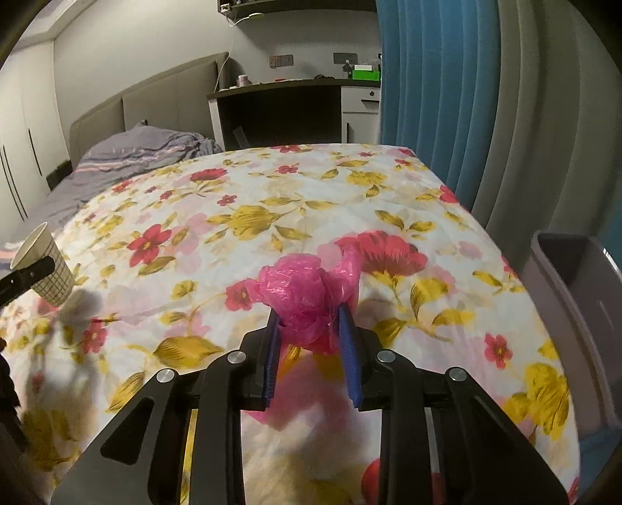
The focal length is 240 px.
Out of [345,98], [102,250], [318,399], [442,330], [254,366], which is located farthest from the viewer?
[345,98]

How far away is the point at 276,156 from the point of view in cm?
44.7

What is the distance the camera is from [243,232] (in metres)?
0.254

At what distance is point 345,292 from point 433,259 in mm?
139

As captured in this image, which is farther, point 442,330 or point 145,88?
point 145,88

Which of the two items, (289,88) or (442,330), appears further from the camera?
(289,88)

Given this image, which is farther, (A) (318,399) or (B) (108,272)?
(B) (108,272)

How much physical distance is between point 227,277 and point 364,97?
1.233m

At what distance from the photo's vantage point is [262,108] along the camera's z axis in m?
1.296

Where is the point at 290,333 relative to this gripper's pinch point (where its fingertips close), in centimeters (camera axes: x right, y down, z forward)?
(-0.9, -0.2, -2.9)

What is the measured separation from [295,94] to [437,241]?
131.0 centimetres

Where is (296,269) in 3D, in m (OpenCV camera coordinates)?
(-0.006, 0.007, 0.115)

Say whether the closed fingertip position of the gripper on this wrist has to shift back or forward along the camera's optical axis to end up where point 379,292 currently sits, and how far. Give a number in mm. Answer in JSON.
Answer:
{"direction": "forward", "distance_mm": 54}

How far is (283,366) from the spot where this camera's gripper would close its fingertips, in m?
0.041

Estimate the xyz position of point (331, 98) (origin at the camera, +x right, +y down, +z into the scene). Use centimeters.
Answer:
(11.8, -83.6, 109.9)

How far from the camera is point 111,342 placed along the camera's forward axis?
0.146 metres

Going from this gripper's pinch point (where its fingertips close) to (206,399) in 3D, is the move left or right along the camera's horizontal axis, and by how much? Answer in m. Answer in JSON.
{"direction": "left", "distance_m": 0.030}

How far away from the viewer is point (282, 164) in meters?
0.410

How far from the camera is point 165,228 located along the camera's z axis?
10.80 inches

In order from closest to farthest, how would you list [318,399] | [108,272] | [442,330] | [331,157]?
[318,399]
[442,330]
[108,272]
[331,157]

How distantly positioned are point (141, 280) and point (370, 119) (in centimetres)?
127.7

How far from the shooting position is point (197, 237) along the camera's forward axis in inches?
9.97

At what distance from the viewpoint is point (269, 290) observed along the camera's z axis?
0.108m

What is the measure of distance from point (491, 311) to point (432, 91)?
69.4cm

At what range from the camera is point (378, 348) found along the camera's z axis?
7.9 centimetres

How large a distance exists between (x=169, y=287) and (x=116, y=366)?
0.092 metres

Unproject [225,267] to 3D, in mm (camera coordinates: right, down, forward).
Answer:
(-77, 13, 213)
